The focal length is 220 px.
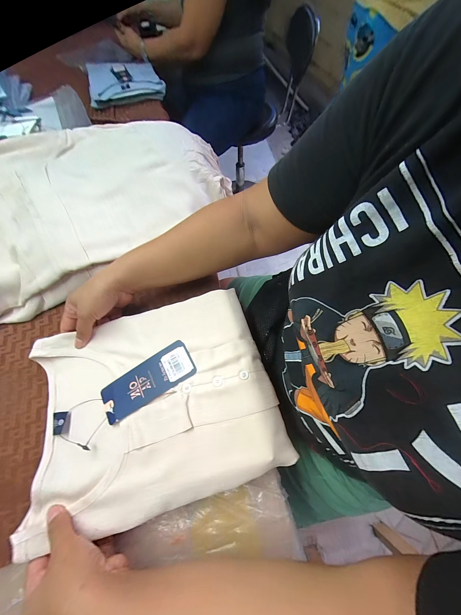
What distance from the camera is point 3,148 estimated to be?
0.419 m

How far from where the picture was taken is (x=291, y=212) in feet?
0.735

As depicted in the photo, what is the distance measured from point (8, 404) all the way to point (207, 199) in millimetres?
431

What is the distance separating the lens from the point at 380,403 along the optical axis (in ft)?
0.511

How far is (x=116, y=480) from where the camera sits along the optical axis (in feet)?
0.779

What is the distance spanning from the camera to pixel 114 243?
0.357 meters

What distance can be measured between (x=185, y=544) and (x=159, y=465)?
8.9 centimetres

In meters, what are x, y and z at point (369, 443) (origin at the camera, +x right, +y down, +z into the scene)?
(0.100, 0.097, 0.157)

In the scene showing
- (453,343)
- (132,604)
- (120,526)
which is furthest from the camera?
(120,526)

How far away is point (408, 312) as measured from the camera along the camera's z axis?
15.8cm

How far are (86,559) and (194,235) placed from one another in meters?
0.334

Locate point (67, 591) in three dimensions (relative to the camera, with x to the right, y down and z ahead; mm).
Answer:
(-127, 221, 171)

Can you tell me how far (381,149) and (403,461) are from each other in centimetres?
19.9

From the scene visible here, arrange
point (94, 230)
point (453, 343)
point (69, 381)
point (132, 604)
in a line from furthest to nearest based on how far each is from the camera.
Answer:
1. point (94, 230)
2. point (69, 381)
3. point (132, 604)
4. point (453, 343)

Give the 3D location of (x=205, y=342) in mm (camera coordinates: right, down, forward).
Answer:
(-31, 45, 277)

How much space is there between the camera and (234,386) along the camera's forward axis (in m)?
0.254

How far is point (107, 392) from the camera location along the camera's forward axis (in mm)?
274

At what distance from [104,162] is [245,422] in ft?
1.632

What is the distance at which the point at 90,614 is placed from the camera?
15.8cm

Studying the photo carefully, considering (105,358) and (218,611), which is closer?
(218,611)

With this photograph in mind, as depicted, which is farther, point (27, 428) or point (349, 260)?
point (27, 428)

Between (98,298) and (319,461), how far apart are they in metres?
0.405
